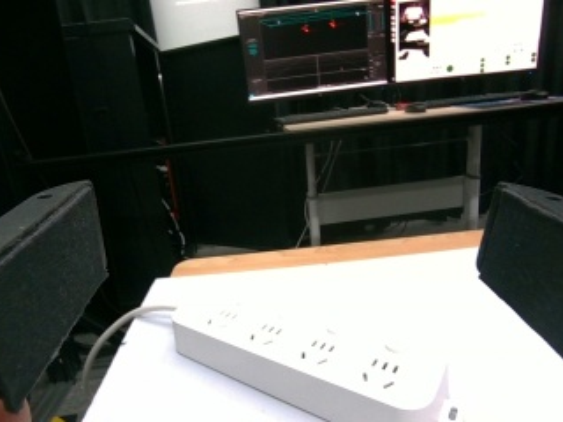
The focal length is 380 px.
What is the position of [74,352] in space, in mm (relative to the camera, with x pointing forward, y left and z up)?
(1309, 732, -502)

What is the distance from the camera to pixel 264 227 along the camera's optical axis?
6.684ft

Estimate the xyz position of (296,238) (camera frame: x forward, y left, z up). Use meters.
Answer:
(2.072, -0.078, -0.147)

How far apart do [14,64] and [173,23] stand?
1157 mm

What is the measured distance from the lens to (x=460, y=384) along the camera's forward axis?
10.34 inches

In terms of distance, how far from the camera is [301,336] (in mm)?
276

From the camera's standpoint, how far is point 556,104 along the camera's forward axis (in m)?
1.153

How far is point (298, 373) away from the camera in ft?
0.795

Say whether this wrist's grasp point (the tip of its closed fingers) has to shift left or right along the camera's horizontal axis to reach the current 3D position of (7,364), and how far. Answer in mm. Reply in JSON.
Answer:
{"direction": "left", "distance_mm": 53}

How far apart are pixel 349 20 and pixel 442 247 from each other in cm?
139.5

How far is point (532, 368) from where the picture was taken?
271mm

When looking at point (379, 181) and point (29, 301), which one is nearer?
point (29, 301)

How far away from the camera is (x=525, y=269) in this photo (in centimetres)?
8.3

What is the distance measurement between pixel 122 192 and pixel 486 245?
58.28 inches

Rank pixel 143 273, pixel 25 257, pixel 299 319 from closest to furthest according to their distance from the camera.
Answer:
pixel 25 257, pixel 299 319, pixel 143 273

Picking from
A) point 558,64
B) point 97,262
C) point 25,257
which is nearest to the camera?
point 25,257

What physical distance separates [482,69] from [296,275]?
1.638 metres

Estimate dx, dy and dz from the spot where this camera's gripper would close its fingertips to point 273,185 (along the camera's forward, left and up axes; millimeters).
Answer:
(1842, 47, 132)

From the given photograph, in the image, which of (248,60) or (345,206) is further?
(345,206)

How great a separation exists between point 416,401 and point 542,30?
1.915m

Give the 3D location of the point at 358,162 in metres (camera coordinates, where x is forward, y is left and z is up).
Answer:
(2.226, -0.437, 0.279)

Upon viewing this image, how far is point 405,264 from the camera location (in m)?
0.444

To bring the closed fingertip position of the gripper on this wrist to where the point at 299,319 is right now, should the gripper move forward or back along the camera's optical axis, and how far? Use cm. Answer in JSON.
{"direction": "forward", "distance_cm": 18.6}

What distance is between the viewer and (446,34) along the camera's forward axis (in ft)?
5.372

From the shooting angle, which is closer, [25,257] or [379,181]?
[25,257]

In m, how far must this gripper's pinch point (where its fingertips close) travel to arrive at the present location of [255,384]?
0.197

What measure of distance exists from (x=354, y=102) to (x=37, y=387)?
5.537 feet
